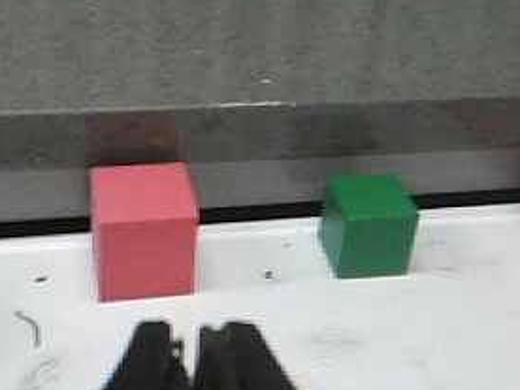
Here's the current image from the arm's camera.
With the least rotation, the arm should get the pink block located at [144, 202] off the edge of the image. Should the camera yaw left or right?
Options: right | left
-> right
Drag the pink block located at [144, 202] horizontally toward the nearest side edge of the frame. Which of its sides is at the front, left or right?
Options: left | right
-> left
